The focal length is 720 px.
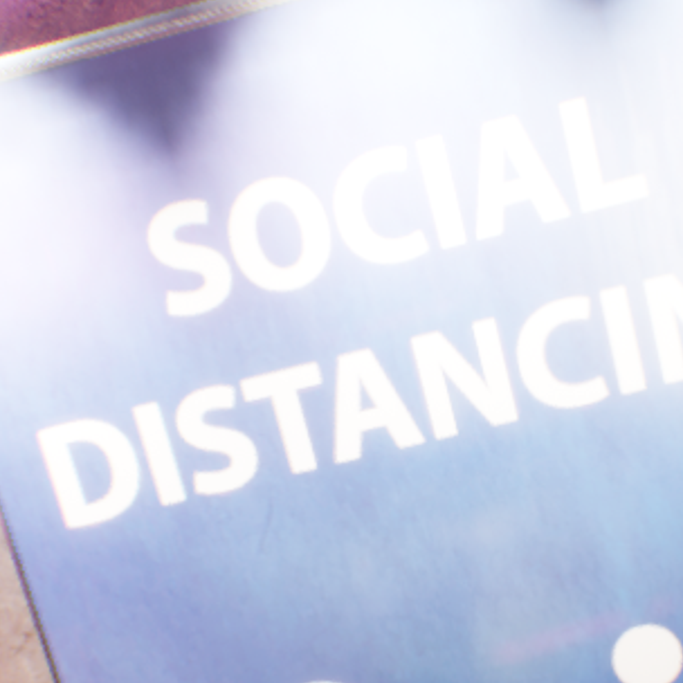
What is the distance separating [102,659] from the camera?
2.22 meters

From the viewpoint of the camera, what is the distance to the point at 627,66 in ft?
6.37

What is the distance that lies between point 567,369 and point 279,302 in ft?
2.72

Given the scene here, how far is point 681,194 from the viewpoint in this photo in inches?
74.9

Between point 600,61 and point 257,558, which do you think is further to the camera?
point 257,558

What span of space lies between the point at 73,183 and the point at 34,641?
1.87 metres

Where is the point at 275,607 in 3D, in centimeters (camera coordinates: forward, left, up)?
(212, 19, -80)

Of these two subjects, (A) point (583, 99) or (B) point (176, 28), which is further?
(B) point (176, 28)

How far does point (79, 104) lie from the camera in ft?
7.38

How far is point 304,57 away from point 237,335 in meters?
0.77

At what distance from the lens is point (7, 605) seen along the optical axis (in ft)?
9.95

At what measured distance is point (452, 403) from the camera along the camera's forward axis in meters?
2.02

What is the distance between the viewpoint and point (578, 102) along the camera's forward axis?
197 centimetres

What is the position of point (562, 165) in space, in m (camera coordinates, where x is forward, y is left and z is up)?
(1.97, -0.61, 0.47)

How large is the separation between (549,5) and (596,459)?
1.22m

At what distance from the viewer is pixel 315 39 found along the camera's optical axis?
2.12 m

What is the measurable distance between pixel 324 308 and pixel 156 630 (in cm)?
109

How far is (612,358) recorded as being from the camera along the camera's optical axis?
193cm

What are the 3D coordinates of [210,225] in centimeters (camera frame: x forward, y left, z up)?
(217, 34, 30)

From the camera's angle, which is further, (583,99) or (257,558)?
(257,558)

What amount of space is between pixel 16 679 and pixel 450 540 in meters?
2.07
